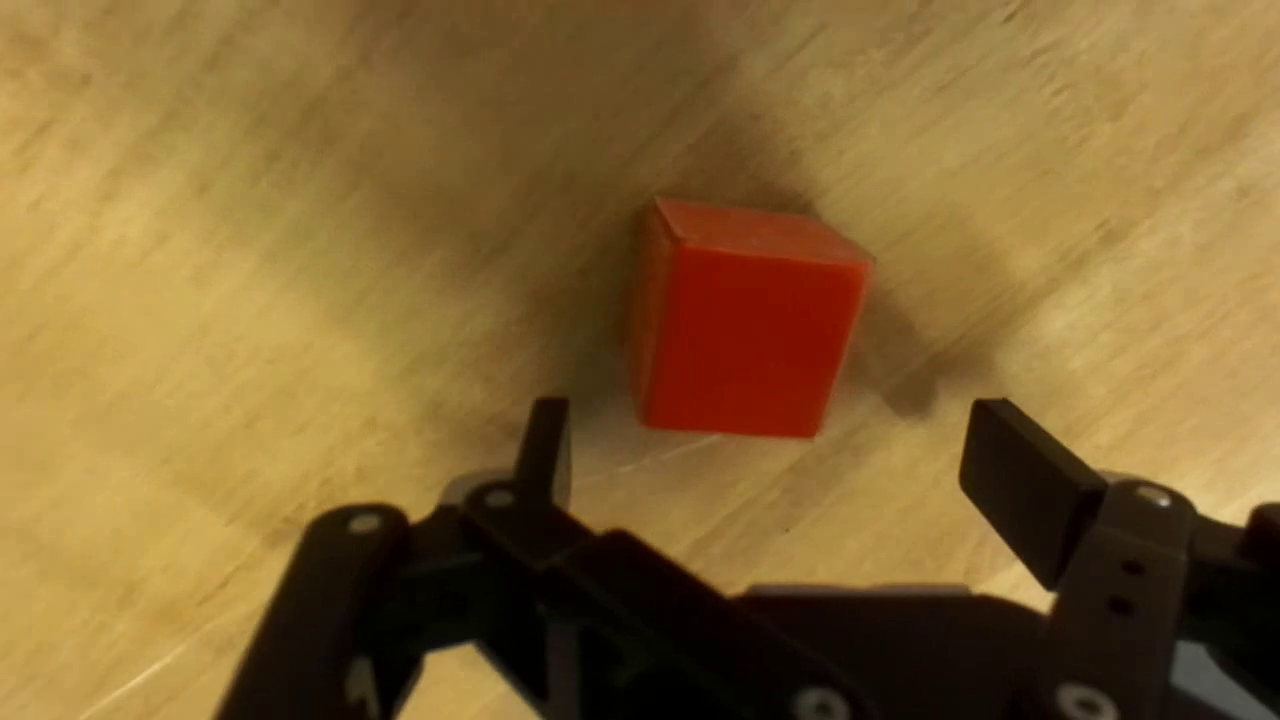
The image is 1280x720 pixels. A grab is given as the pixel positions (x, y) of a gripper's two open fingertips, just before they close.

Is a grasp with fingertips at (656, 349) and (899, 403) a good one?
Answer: No

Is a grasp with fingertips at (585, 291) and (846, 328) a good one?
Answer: Yes

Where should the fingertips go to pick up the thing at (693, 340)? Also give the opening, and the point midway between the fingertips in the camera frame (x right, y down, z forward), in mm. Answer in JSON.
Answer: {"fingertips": [[568, 297], [864, 320]], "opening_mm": 63, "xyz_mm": [16, -11, 150]}

